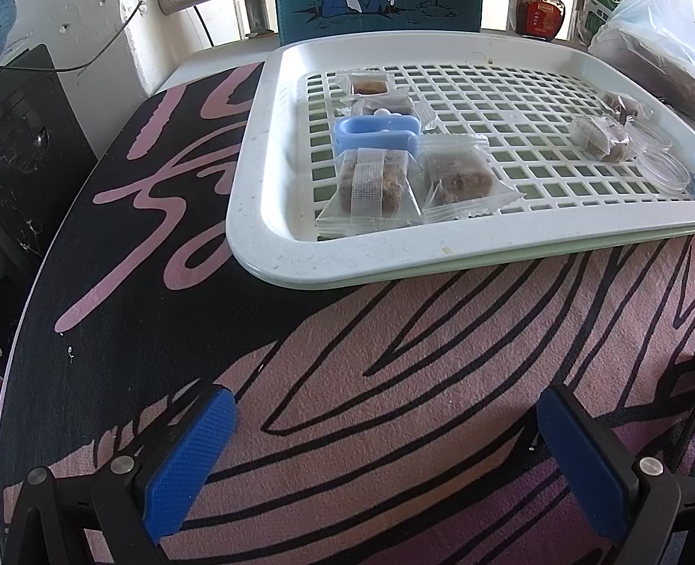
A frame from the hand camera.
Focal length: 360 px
For this image, is the camera closer to point (404, 174) or not, when compared with point (577, 449)? Reply YES or NO.
NO

Which is the far one, point (326, 320) or point (138, 133)?
point (138, 133)

Which of these is closer to the viewer: point (340, 70) or point (510, 544)?
point (510, 544)

Estimate depth: point (493, 433). (in m) A rough figure will do.
0.10 m

